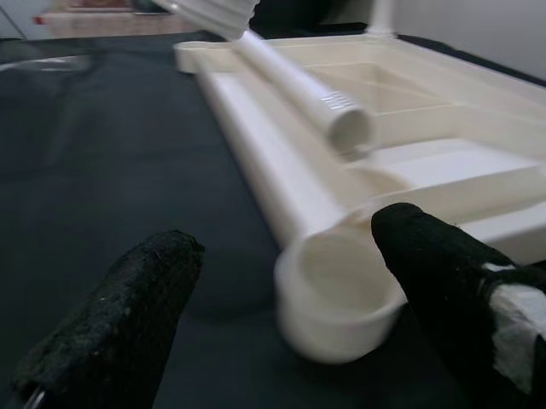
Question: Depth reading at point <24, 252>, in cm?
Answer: I'd estimate 21.3 cm.

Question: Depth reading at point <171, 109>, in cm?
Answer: I'd estimate 37.4 cm.

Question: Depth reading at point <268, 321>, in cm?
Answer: I'd estimate 17.1 cm.

